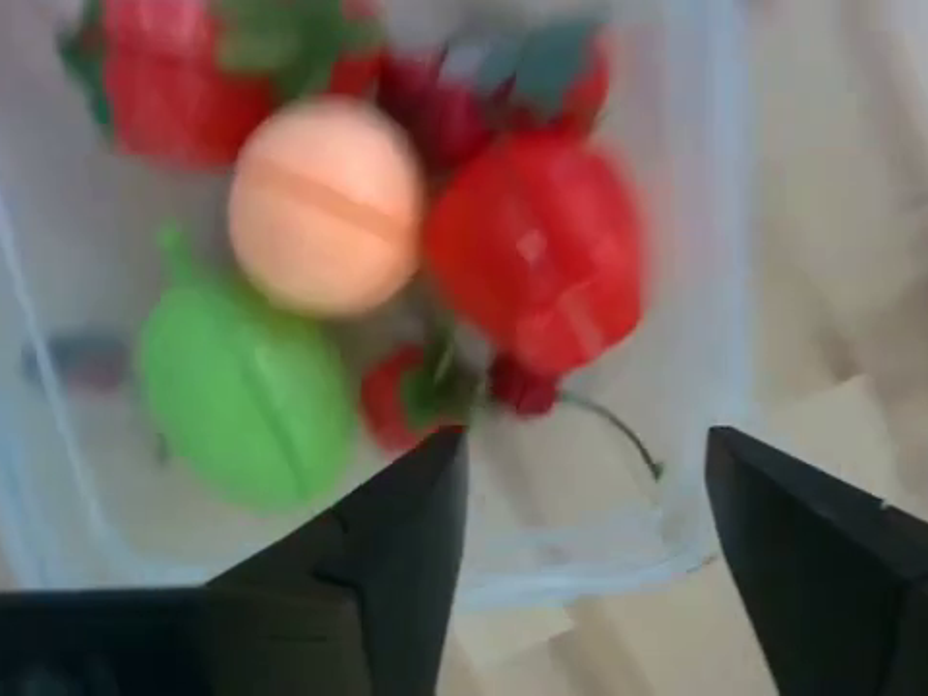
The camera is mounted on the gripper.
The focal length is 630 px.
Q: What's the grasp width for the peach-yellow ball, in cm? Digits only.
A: 4.4
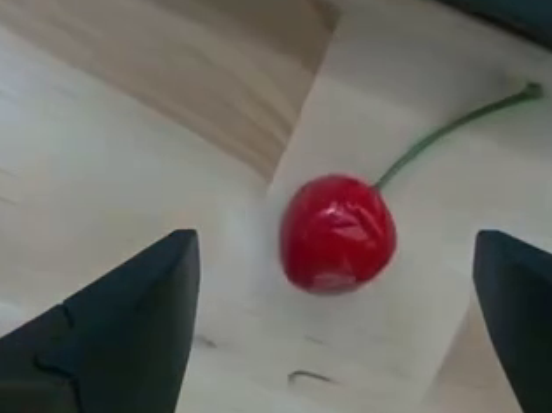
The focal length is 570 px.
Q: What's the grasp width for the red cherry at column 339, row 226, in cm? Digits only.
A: 2.4
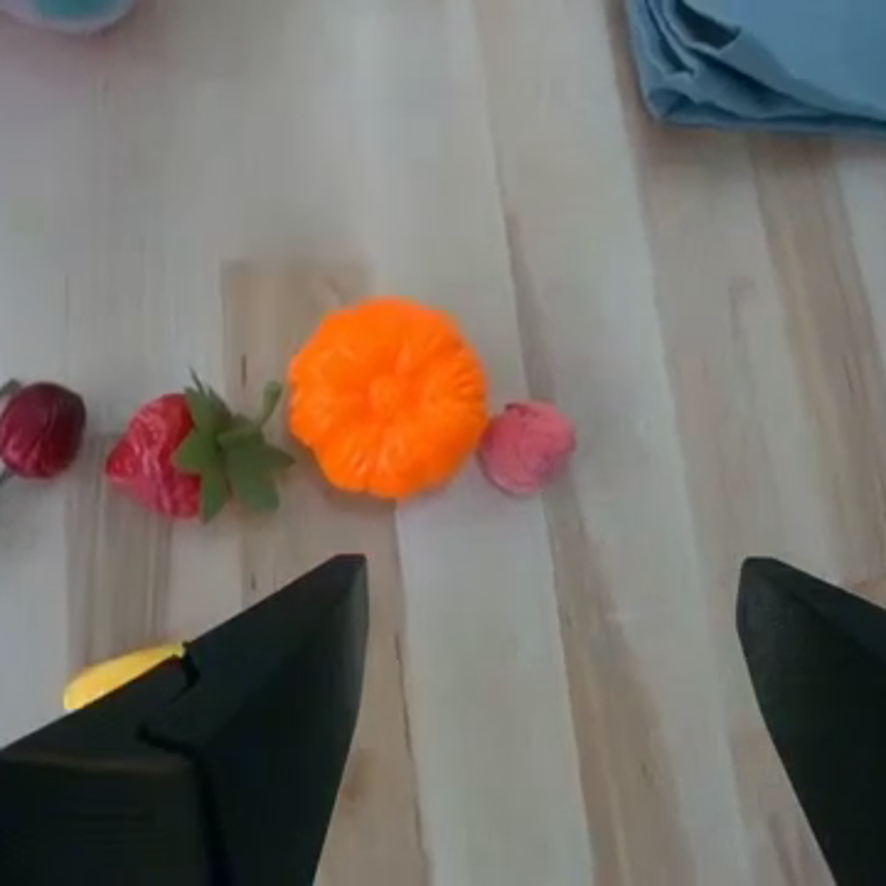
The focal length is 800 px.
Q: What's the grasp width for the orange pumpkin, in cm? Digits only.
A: 4.8
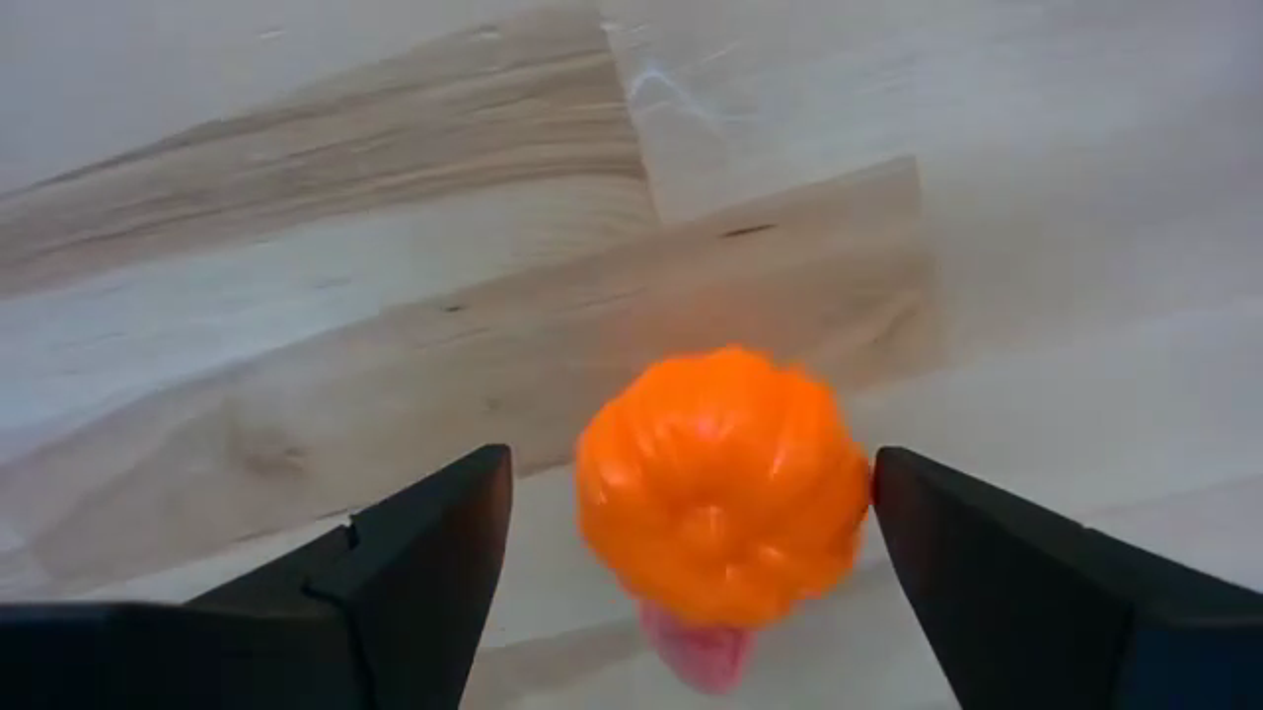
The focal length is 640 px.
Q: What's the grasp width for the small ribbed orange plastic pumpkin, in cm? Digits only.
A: 4.7
